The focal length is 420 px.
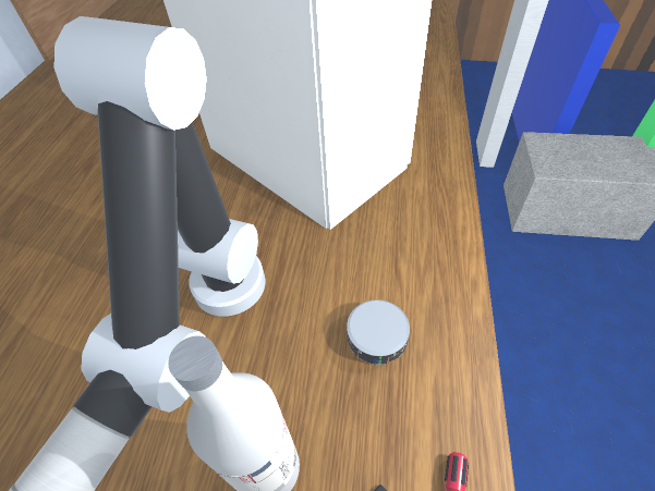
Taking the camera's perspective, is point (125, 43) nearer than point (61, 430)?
Yes

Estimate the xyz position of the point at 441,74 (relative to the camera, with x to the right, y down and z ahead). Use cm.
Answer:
(28.3, -42.3, 103.7)

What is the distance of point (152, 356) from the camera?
1.344ft

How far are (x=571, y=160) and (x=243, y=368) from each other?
145.2cm

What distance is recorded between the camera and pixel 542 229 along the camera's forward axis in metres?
1.658

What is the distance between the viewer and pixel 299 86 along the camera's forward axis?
21.55 inches

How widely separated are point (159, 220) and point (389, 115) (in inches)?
16.61

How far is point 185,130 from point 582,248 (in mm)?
1657

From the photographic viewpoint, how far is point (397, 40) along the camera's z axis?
1.915 ft

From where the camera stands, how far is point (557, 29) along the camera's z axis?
1.662 m

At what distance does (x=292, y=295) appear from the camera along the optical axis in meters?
0.648

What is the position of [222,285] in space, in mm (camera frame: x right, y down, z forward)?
(-150, 58, 605)

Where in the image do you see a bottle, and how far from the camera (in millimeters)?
(235, 424), 314 millimeters

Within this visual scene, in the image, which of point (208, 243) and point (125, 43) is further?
point (208, 243)

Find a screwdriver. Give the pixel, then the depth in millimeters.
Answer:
[456,476], 463 millimeters

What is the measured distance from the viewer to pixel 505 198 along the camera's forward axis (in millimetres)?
1814

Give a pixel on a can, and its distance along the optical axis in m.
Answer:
(377, 331), 0.564 m

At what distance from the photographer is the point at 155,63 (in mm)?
336

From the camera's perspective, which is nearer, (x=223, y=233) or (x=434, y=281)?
(x=223, y=233)

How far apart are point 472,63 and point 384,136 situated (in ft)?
7.269
